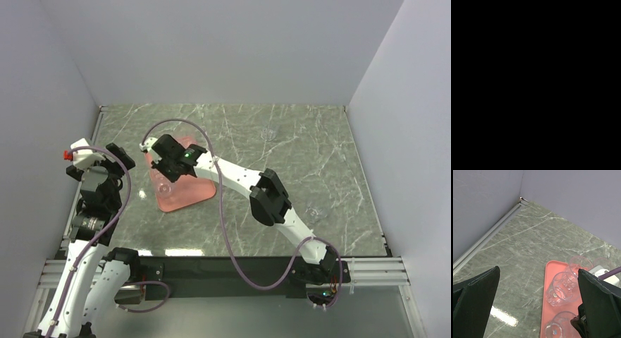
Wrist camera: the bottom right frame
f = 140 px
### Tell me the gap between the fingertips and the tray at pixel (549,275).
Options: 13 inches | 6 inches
13 inches

